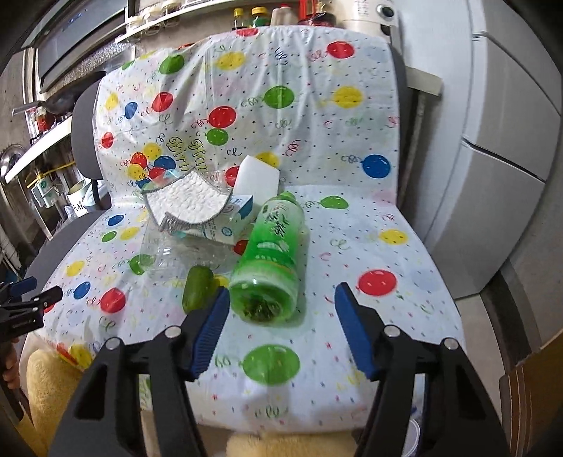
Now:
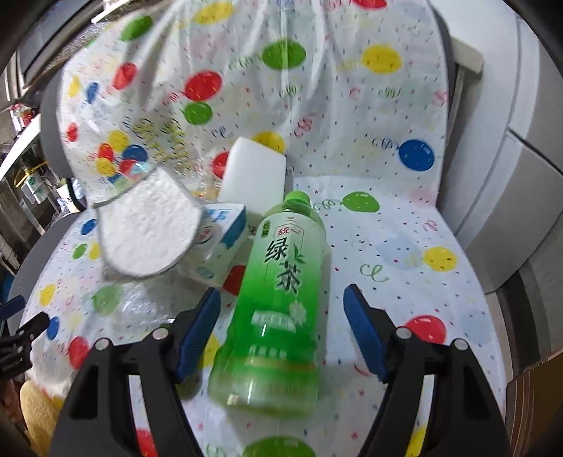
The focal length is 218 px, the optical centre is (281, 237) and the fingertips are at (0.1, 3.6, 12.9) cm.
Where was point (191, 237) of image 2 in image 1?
[219, 209]
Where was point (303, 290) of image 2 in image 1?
[287, 237]
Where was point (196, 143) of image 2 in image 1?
[214, 159]
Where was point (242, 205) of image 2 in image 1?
[250, 195]
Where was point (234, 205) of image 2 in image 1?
[245, 195]
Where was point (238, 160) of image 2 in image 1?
[245, 171]
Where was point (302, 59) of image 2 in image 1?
[291, 100]
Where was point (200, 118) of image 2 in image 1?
[219, 140]
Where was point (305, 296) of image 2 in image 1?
[289, 241]
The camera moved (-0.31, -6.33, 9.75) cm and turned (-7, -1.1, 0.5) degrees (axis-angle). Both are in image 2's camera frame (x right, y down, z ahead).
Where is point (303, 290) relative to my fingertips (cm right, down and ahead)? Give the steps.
In image 1: (287, 237)
Lens distortion: small
With the camera's turn undone = (287, 237) rotated by (7, 1.1, -0.5) degrees = (291, 210)
Disparity in y = 210 - 290 = -80 px
Pixels from centre = 210 - 237 = -27 px
Depth = (focal length * move down - pixels from centre * move ahead) / disparity = (218 * (-6.33) - (-27) * 9.75) / (-80) = (-1379.94 - (-263.25)) / (-80) = -1116.69 / (-80) = 14.0 cm
Right of the camera = (x - centre x) * depth / focal length = (303 - 281) * 14.0 / 218 = 1.4 cm
Down from the camera = (y - centre y) * depth / focal length = (290 - 237) * 14.0 / 218 = 3.4 cm
From the fingertips = (right, down, depth) - fingertips = (1.4, 3.4, 14.0) - (0.1, 3.6, 12.9) = (1.3, -0.2, 1.1) cm
Between the fingers? maybe
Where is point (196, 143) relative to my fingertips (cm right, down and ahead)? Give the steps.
In image 1: (214, 159)
Lens distortion: too large to triangulate
Estimated depth ~ 26.7 cm
Right of the camera ~ -11.8 cm
Down from the camera ~ -13.1 cm
From the fingertips = (right, down, depth) - fingertips = (-11.8, -13.1, 26.7) - (0.1, 3.6, 12.9) = (-11.9, -16.7, 13.8) cm
Between the fingers? no
